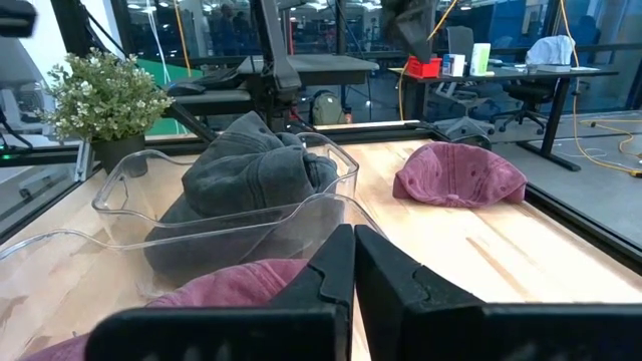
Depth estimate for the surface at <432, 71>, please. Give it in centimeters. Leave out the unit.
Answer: 227.5
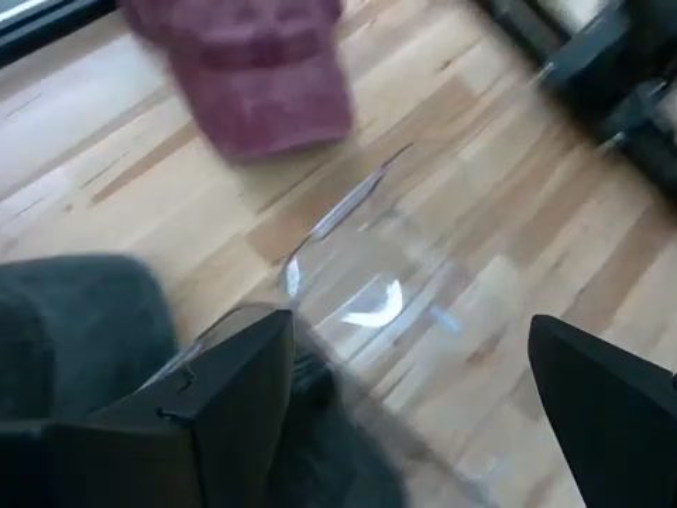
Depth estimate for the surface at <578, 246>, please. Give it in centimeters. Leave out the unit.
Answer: 47.2
